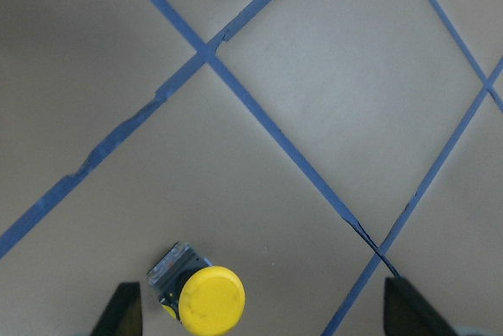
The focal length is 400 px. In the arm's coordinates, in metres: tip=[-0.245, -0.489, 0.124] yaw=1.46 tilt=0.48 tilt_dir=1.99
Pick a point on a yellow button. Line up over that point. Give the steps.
Yellow button: at (212, 300)
Where the gripper would land: (173, 251)
Offset right in the image ≈ 0.005 m
Offset up in the image ≈ -0.020 m
Image right, in the arm's axes = (cos(yaw), sin(yaw)) = (cos(1.46), sin(1.46)) = (0.111, 0.994)
Image up, in the arm's axes = (-sin(yaw), cos(yaw)) = (-0.994, 0.111)
Move = offset right · image right + offset up · image up = 0.005 · (0.111, 0.994) + (-0.020) · (-0.994, 0.111) = (0.020, 0.003) m
New position = tip + move = (-0.245, -0.489) + (0.020, 0.003) = (-0.225, -0.486) m
Length of the move = √(0.020² + 0.003²) = 0.02022 m
Already lined up (within 0.02 m)? 0.02022 ≥ 0.02, so no
